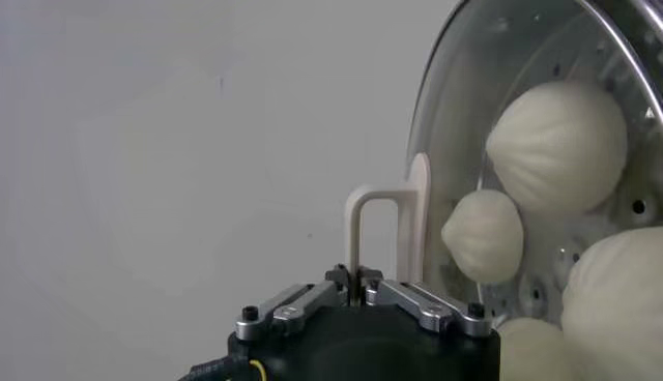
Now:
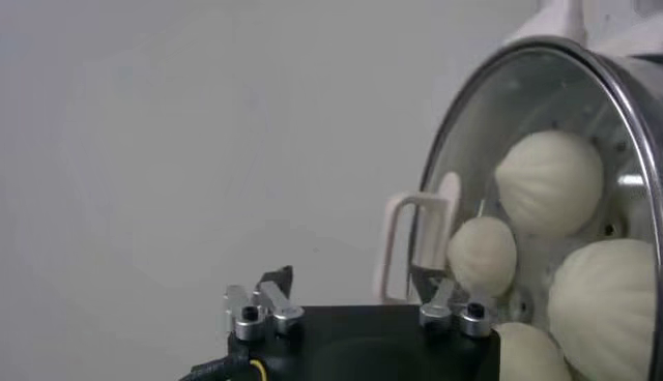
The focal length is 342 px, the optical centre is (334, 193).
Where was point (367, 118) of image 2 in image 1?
[351, 85]
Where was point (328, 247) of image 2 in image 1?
[326, 231]
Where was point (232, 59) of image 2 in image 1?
[194, 38]
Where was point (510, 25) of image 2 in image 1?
out of view
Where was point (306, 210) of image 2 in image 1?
[296, 194]
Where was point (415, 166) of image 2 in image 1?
[411, 131]
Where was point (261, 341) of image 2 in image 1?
on the gripper
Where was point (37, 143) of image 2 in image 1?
out of view
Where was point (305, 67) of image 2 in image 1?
[274, 36]
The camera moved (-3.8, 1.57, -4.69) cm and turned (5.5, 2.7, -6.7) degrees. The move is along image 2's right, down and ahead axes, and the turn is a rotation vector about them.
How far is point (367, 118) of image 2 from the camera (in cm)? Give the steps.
Match in image 1: (351, 85)
Lens distortion: small
Without the rotation = (351, 85) rotated by (-5.5, -2.7, 6.7) degrees = (345, 122)
Shift in x = 345 − 367 = -22 px
Pixels from centre = 345 − 334 = 11 px
Depth = (focal length × move right − pixels from centre × move ahead) / shift = (342 × (-3.8) − 11 × (-4.69)) / (-22) = (-1299.6 − (-51.59)) / (-22) = -1248.01 / (-22) = 56.7 cm
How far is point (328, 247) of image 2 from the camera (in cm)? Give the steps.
Match in image 1: (326, 231)
Lens distortion: small
Without the rotation = (326, 231) rotated by (-5.5, -2.7, 6.7) degrees = (303, 263)
Shift in x = 303 − 328 = -25 px
Pixels from centre = 303 − 334 = -31 px
Depth = (focal length × move right − pixels from centre × move ahead) / shift = (342 × (-3.8) − (-31) × (-4.69)) / (-25) = (-1299.6 − 145.39) / (-25) = -1444.99 / (-25) = 57.8 cm
